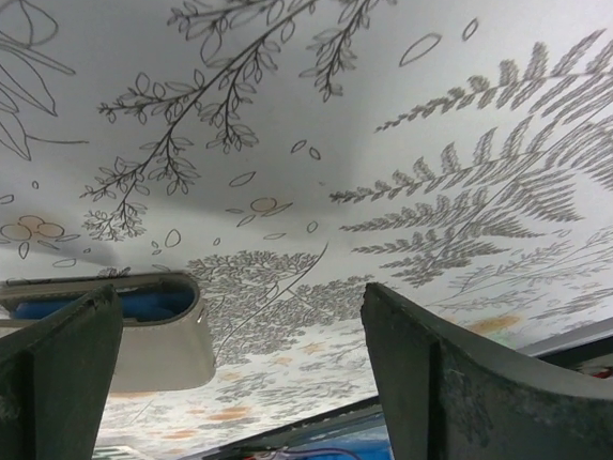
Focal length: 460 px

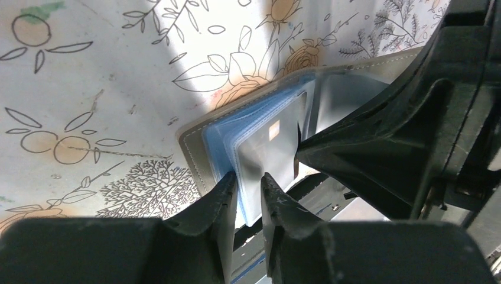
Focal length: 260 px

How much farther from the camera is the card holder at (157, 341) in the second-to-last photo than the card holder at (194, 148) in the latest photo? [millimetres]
48 millimetres.
